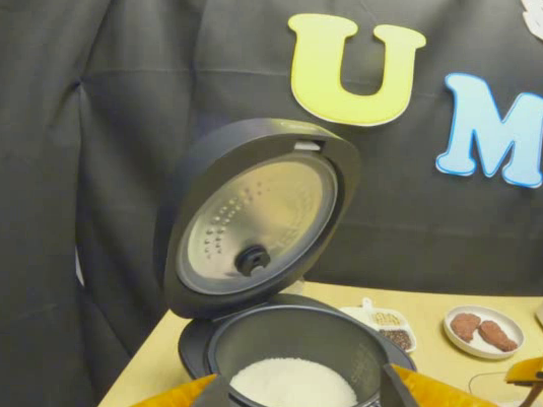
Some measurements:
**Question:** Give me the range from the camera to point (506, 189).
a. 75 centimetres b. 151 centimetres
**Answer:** a

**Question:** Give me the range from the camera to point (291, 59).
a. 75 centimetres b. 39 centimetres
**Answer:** a

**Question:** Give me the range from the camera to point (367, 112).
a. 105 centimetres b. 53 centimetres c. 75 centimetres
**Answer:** c

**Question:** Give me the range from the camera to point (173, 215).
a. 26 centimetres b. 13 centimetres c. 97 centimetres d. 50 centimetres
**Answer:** a

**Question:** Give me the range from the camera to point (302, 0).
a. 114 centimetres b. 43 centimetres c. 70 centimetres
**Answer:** c

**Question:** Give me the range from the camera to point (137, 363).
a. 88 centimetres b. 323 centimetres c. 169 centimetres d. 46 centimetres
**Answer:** d

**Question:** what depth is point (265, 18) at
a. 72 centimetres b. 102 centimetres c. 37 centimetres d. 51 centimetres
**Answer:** a

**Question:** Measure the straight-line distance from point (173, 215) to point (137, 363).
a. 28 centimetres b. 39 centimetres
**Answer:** b

